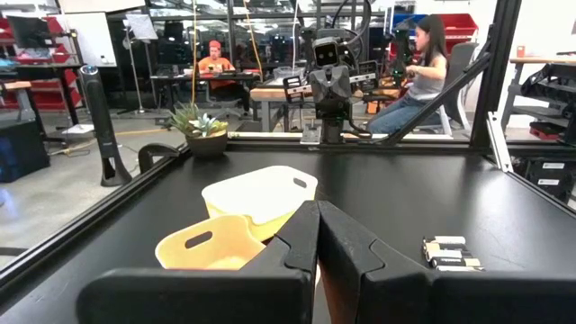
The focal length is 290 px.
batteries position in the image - x=452, y=253
